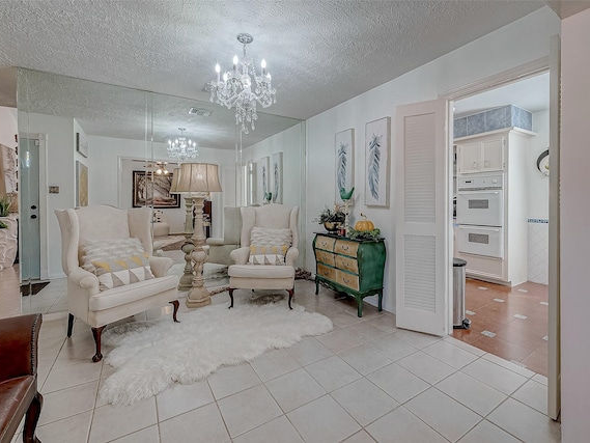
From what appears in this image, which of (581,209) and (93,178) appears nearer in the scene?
(581,209)

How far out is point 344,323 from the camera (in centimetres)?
292

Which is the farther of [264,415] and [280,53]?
[280,53]

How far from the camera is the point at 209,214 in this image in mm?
4147

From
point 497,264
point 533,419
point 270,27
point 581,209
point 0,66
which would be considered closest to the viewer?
point 581,209

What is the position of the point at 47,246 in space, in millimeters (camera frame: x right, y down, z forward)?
(-3080, 311, 3575)

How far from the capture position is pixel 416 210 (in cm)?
274

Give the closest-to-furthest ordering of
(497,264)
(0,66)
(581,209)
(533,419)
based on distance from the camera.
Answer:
(581,209) → (533,419) → (0,66) → (497,264)

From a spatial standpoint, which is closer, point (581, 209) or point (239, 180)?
point (581, 209)

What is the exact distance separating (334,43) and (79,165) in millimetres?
3369

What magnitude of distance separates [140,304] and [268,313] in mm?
1240

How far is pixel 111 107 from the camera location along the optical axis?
360 centimetres

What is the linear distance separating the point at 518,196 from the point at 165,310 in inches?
205

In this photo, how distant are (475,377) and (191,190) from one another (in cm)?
319

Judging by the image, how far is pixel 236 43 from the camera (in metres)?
2.46

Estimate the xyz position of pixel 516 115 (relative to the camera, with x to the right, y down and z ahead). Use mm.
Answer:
(3267, -1555, 4109)

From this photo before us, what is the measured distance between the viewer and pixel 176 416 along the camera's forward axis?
1.64m

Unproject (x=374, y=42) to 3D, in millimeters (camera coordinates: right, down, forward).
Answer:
(692, -1549, 2434)

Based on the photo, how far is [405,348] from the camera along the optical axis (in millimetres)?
2423

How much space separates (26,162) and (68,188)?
19.1 inches

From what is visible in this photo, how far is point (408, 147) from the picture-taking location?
9.11 feet

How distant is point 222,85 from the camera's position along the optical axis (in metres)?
2.47

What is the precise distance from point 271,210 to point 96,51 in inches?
97.4
